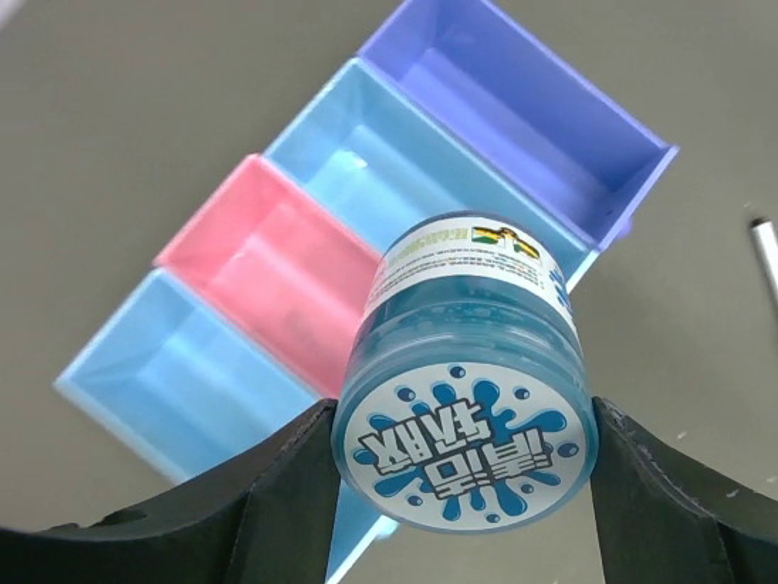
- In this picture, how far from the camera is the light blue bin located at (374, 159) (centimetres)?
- Roughly 35.7 centimetres.
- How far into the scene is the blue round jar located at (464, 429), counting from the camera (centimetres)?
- Around 12.4 centimetres.
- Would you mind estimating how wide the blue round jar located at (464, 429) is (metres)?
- My estimate is 0.056 metres.
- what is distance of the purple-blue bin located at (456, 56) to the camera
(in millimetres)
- Looks like 360 millimetres.
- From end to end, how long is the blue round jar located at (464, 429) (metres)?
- I'd guess 0.086 metres.
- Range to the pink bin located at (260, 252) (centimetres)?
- Its depth is about 34.5 centimetres.
